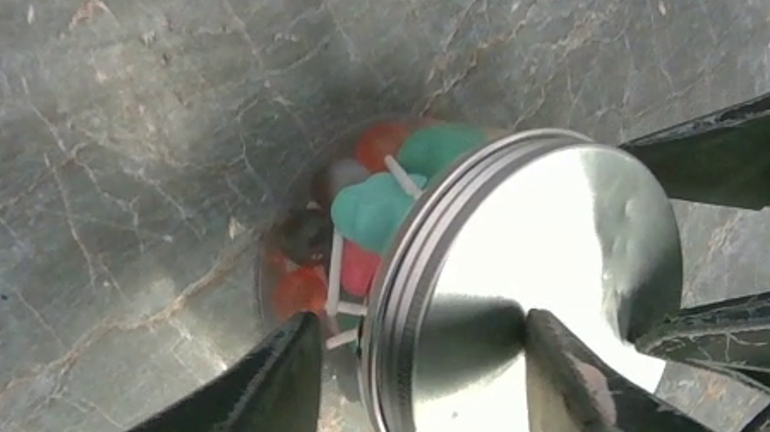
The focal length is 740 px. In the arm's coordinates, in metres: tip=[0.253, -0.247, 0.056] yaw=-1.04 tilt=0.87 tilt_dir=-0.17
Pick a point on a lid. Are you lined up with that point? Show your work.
Lid: at (547, 283)
Going straight down, the gripper lands at: (418, 326)
Error right in the picture: about 0.022 m
Error up in the picture: about 0.008 m
Picture right, in the arm's axes = (cos(yaw), sin(yaw)) = (cos(-1.04), sin(-1.04)) = (0.506, -0.862)
Picture up, in the arm's axes = (-sin(yaw), cos(yaw)) = (0.862, 0.506)
Move = error right * picture right + error up * picture up = 0.022 * (0.506, -0.862) + 0.008 * (0.862, 0.506) = (0.018, -0.015) m
Target = tip + move = (0.253, -0.247) + (0.018, -0.015) = (0.271, -0.262) m
Length of the move = sqrt(0.018^2 + (-0.015)^2) = 0.023 m
Lined up (within 0.02 m)? 0.023 >= 0.02, so no
